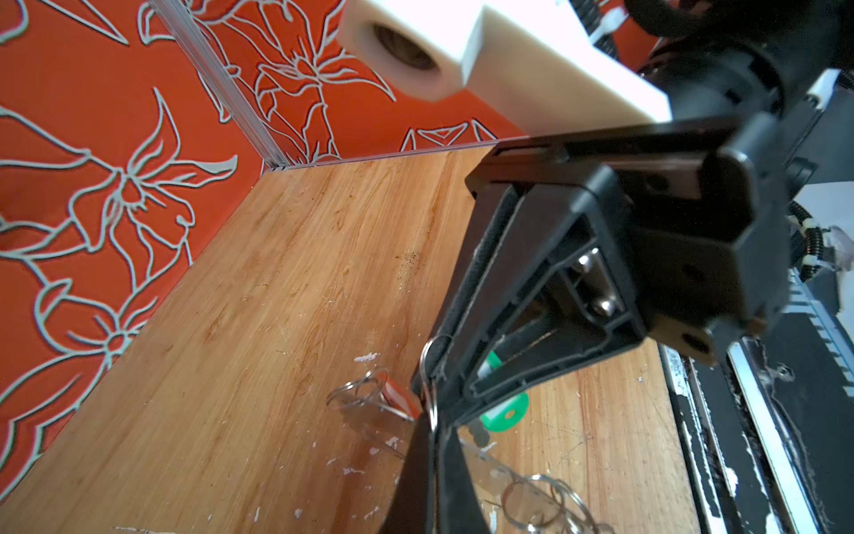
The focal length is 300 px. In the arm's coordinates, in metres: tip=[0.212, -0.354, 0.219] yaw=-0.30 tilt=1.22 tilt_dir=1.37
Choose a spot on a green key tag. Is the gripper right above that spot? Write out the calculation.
Green key tag: at (499, 419)
Spot straight below the gripper: (501, 500)
Error right in the picture ≈ 0.019 m
Error up in the picture ≈ 0.009 m
Picture right, in the arm's axes = (cos(yaw), sin(yaw)) = (cos(-0.30), sin(-0.30)) = (0.955, -0.296)
Picture up, in the arm's axes = (-sin(yaw), cos(yaw)) = (0.296, 0.955)
Move = error right × picture right + error up × picture up = 0.019 × (0.955, -0.296) + 0.009 × (0.296, 0.955) = (0.021, 0.003) m
Goal = tip + move = (0.212, -0.354) + (0.021, 0.003) = (0.233, -0.351) m
Length of the move = √(0.021² + 0.003²) = 0.021 m
Lined up (within 0.02 m)? 0.021 ≥ 0.02, so no
